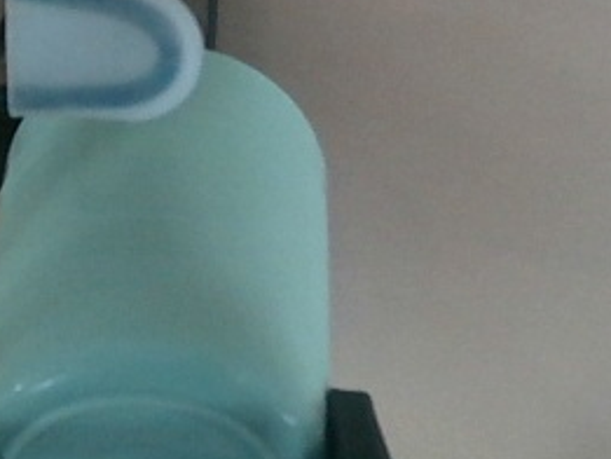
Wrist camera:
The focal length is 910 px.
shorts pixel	Not in the image.
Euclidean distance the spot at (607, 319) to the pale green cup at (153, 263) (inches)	10
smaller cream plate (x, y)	Not in this picture.
